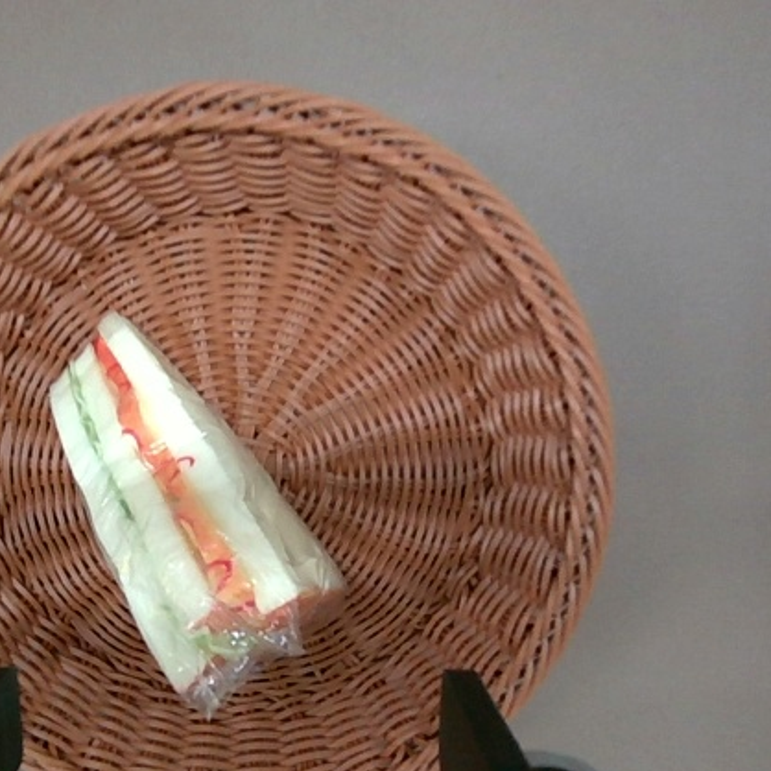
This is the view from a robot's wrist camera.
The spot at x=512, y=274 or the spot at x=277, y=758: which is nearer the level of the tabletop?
spot at x=277, y=758

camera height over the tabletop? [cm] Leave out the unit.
32.5

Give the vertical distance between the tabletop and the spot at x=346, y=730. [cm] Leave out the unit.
2.8

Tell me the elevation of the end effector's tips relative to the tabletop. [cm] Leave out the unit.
17.0

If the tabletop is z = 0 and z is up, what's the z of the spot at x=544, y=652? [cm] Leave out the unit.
5.5

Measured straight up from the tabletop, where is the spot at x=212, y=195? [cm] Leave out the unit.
2.2

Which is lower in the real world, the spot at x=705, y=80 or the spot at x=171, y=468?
spot at x=705, y=80

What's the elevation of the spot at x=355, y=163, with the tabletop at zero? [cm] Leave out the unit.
5.0

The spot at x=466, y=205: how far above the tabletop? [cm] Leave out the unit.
5.9

